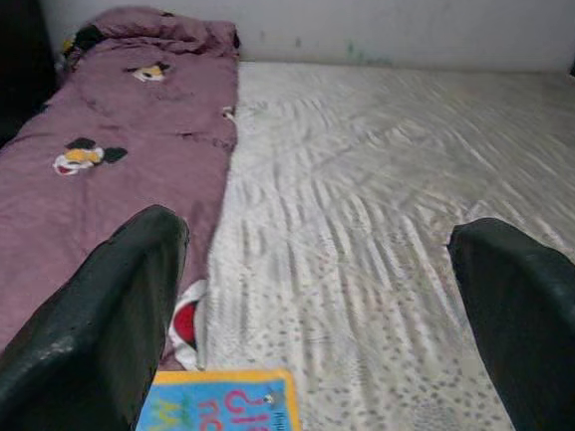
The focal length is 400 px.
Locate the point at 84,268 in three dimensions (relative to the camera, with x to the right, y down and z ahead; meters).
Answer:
(-0.035, 0.009, 0.070)

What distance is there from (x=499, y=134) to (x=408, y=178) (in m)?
0.400

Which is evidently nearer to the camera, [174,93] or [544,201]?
[544,201]

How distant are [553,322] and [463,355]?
503 millimetres

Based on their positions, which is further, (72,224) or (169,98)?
(169,98)

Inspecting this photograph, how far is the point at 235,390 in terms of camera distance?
437mm

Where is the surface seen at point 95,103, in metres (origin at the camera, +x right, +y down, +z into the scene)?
(-0.461, -0.270, 0.963)

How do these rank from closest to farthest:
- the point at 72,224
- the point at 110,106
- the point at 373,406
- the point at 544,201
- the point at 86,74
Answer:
the point at 373,406 → the point at 72,224 → the point at 544,201 → the point at 110,106 → the point at 86,74

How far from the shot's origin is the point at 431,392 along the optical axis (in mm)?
466

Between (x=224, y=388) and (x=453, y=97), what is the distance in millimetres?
1162

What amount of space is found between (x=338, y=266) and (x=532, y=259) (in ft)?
1.809

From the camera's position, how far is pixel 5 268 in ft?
1.786

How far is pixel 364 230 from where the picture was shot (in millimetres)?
693

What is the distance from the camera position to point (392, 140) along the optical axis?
38.43 inches

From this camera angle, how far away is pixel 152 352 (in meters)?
0.081

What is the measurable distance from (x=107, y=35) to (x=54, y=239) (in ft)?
2.982

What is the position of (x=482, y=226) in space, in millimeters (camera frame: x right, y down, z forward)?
(45, 3, 93)

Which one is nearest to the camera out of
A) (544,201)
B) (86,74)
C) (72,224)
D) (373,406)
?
(373,406)

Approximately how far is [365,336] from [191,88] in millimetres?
826

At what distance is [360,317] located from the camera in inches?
21.48

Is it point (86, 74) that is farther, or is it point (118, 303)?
point (86, 74)

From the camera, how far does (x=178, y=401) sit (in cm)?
41.5

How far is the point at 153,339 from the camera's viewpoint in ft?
0.264
